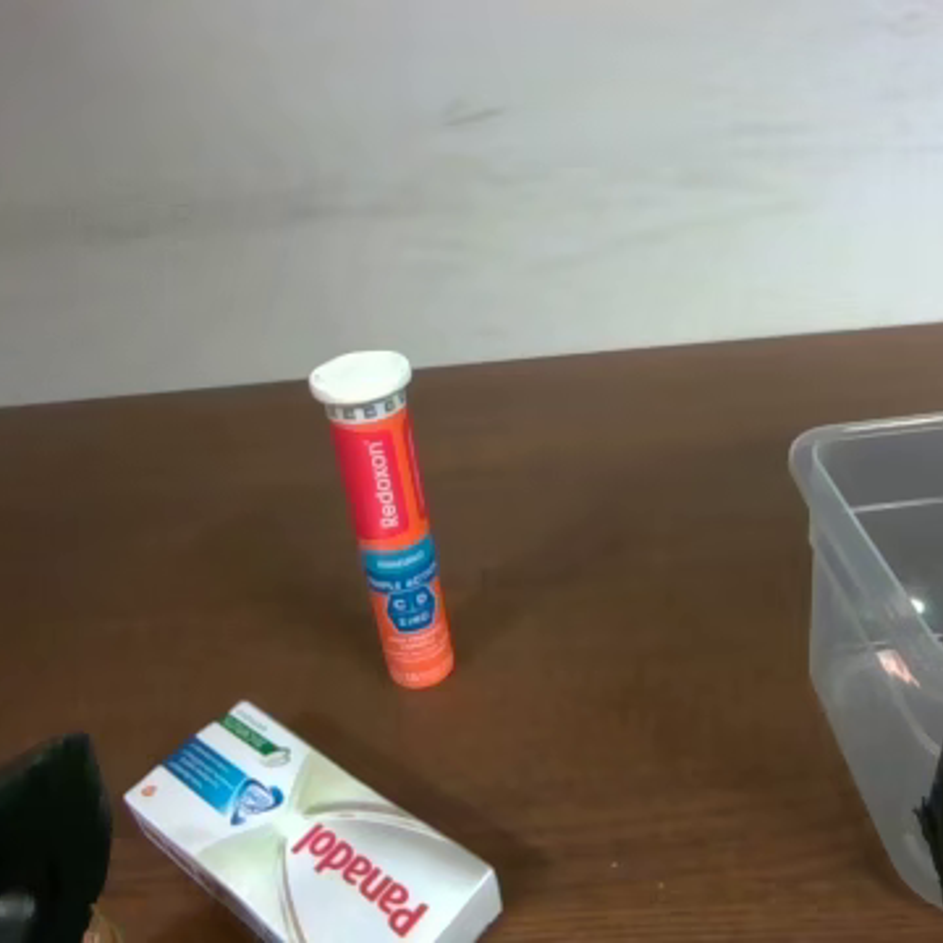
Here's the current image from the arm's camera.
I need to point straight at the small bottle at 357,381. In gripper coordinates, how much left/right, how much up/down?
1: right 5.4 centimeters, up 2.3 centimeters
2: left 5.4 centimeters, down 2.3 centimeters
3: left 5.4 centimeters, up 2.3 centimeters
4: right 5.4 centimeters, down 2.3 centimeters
2
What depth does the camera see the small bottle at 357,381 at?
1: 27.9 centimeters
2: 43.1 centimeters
1
